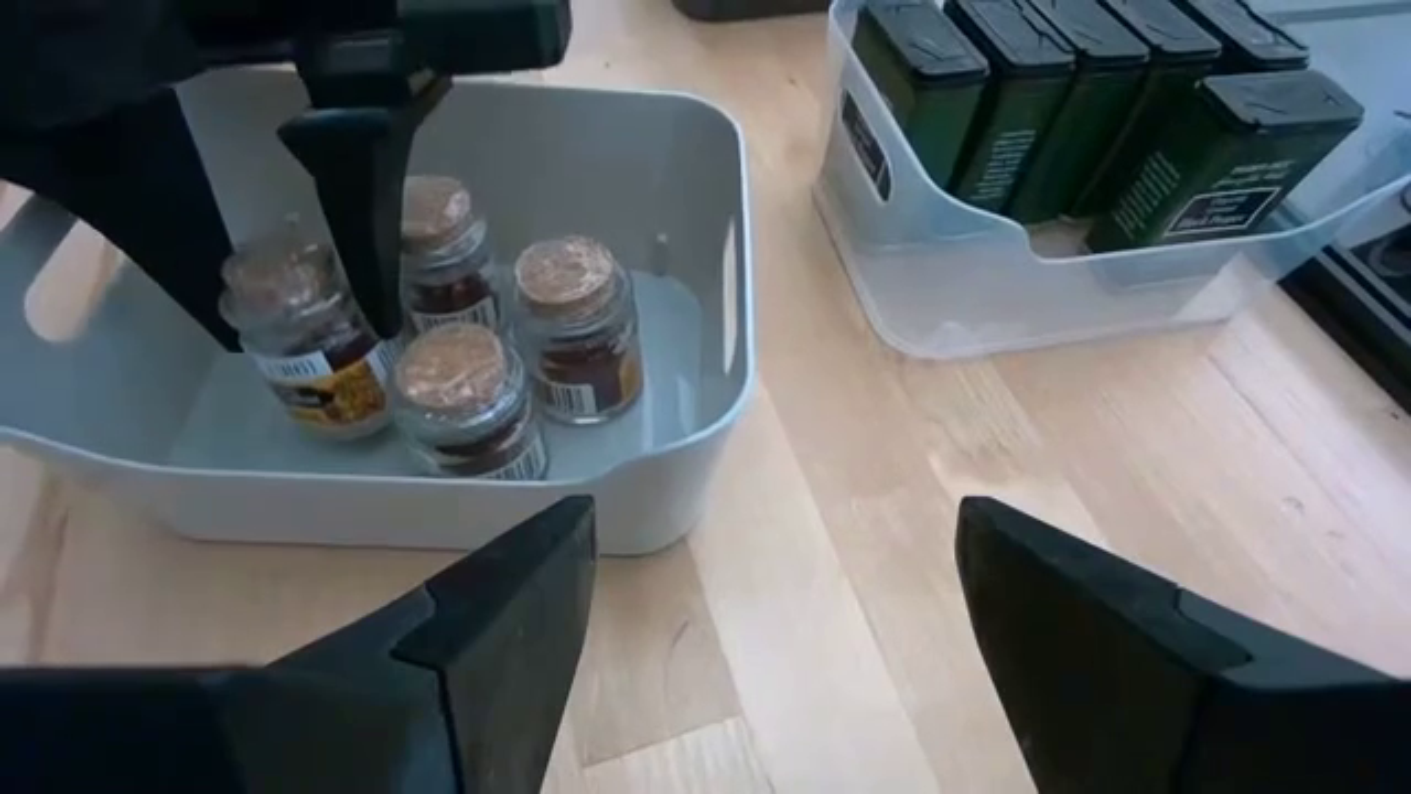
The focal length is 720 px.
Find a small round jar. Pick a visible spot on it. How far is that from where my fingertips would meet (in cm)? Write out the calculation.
Where the fingertips would meet: pixel (780, 521), depth ≈ 10.9 cm
Small round jar: pixel (464, 406), depth ≈ 19.2 cm
Forward = object depth - fingertip depth = 19.2 - 10.9 = 8.3 cm
Right of the fingertips ≈ -7.7 cm
Down from the fingertips ≈ -1.7 cm
Distance = √(forward² + right² + down²) = √(8.3² + (-7.7)² + (-1.7)²) = 11.4 cm
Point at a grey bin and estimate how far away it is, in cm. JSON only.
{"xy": [144, 409], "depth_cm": 22.9}
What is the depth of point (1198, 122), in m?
0.262
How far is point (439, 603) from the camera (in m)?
0.070
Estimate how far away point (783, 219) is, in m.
0.329
